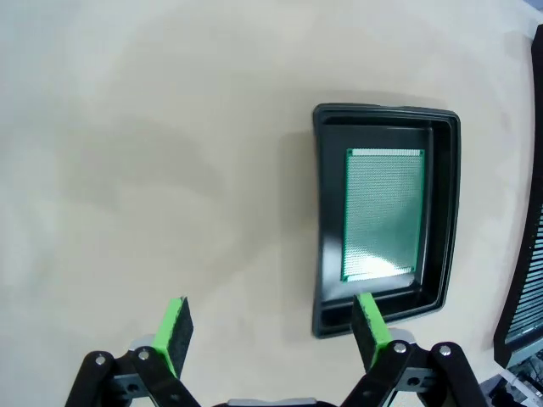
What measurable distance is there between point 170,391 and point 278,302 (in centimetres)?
18.8

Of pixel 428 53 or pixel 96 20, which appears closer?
pixel 96 20

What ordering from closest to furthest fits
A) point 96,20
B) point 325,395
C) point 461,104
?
point 96,20 < point 461,104 < point 325,395

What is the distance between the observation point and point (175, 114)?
0.711 ft

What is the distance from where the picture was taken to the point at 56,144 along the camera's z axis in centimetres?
20.3

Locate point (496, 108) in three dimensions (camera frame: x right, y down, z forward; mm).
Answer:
(251, -110, 263)

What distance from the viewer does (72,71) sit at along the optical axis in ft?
0.634

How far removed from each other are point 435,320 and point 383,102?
0.819 feet

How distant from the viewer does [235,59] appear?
215 millimetres

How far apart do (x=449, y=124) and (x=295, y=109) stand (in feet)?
0.444

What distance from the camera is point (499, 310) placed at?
327mm

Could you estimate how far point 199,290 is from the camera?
249mm

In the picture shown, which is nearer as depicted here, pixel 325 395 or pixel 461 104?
pixel 461 104

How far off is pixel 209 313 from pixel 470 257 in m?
0.285

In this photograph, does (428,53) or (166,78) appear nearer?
(166,78)

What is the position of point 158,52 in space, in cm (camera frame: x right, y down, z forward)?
(-8.8, -12.0, 20.4)

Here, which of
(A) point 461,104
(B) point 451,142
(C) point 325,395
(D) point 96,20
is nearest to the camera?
(D) point 96,20

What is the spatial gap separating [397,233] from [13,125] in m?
0.364

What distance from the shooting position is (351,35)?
0.737ft

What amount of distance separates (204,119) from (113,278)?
0.504 ft

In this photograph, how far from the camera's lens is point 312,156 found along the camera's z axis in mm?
241

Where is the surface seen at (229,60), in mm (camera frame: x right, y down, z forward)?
(-33, -113, 215)

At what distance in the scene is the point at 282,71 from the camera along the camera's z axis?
8.79 inches
